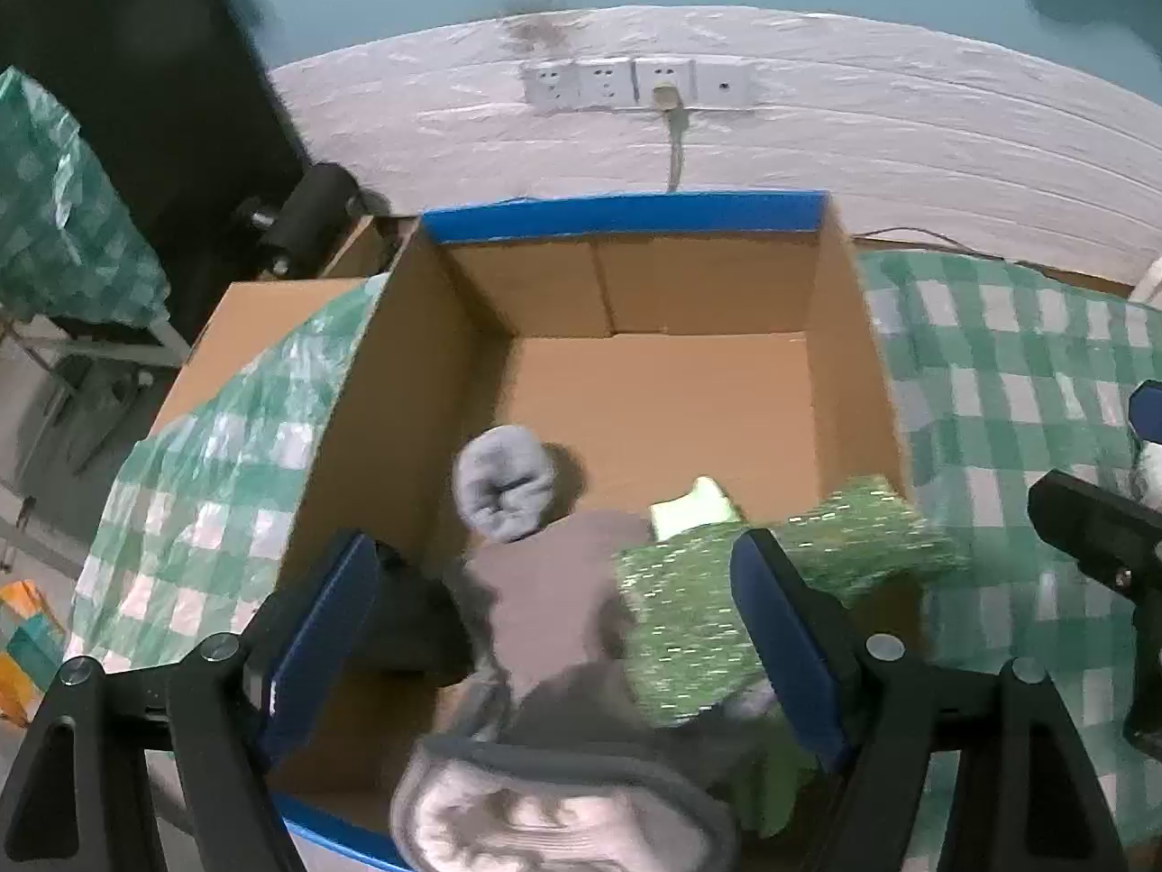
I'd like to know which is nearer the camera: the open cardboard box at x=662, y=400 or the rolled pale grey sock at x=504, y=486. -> Of the open cardboard box at x=662, y=400 and the rolled pale grey sock at x=504, y=486, the shallower in depth is the rolled pale grey sock.
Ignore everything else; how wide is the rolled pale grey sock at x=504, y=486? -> For the rolled pale grey sock at x=504, y=486, the width is 5.0 centimetres.
